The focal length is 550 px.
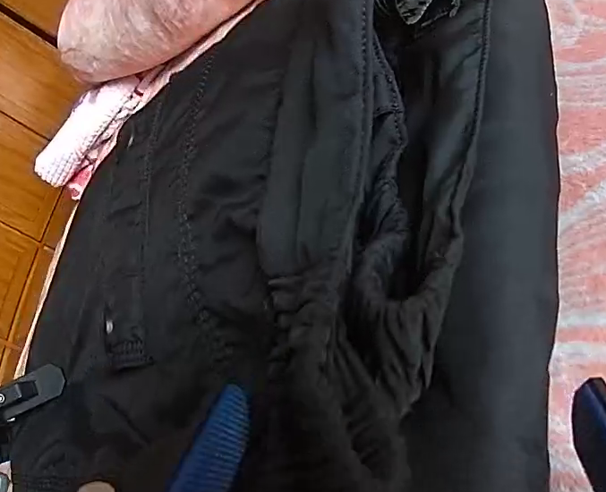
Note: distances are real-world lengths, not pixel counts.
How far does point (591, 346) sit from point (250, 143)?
0.106 metres

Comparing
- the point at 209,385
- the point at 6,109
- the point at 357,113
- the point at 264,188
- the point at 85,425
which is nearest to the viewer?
the point at 357,113

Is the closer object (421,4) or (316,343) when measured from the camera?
(316,343)

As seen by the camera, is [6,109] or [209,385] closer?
[209,385]

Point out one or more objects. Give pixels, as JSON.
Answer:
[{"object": "black pants", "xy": [373, 236]}]

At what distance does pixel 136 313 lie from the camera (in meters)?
0.189

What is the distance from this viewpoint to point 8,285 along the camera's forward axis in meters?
1.778

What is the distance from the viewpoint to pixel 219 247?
0.478 ft

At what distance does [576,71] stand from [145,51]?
658 millimetres

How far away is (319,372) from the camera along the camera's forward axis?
91 millimetres

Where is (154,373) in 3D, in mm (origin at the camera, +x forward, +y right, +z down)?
(178, -51, 42)

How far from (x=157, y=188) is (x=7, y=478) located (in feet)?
0.893

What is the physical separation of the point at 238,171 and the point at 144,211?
6.8cm

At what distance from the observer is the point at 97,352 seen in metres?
0.229

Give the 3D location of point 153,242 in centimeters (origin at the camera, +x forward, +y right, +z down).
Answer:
(18.3, -5.1, -0.1)

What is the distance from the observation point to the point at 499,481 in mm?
105

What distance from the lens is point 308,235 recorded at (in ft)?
0.361

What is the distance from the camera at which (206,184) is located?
0.504ft
